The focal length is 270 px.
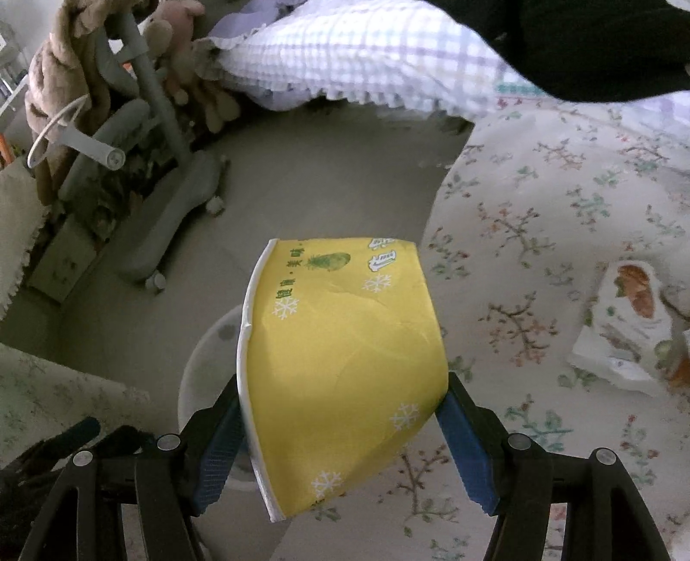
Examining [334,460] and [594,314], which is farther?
[594,314]

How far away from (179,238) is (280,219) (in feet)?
1.580

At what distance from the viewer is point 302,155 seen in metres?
0.998

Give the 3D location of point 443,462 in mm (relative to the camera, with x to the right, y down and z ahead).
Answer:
(60, 106, 156)

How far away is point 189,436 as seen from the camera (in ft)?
0.227

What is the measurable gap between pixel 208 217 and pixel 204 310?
42.3 centimetres

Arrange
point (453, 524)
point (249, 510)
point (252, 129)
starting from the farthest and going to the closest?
point (252, 129), point (249, 510), point (453, 524)

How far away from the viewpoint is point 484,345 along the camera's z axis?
0.607 feet

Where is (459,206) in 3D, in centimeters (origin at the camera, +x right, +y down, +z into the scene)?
(10.3, -7.4, 25.5)

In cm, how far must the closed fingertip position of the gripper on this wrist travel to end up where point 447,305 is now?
11.4

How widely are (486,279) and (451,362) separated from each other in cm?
6.8

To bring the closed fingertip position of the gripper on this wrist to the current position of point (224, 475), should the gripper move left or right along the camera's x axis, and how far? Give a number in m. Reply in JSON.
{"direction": "left", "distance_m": 0.037}

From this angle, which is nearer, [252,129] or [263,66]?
[263,66]

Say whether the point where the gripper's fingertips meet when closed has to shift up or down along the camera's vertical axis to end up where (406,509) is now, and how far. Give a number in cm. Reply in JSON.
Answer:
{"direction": "down", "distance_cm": 9.9}

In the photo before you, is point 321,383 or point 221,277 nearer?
point 321,383

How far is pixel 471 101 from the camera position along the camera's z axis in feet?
1.150

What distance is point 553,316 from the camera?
6.75 inches

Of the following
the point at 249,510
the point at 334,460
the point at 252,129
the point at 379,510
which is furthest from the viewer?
the point at 252,129

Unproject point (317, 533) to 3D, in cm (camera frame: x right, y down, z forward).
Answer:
(-1.9, 16.7, 15.8)

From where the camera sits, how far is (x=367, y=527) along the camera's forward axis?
0.149m

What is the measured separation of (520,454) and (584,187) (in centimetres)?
26.5

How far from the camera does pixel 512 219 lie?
223mm

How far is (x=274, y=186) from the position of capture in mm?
957

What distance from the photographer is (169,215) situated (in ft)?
2.912

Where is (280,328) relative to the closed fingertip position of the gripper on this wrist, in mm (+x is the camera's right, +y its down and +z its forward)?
(-24, -22, -23)

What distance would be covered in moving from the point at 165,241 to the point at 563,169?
105.1 centimetres

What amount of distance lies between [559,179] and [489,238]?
105mm
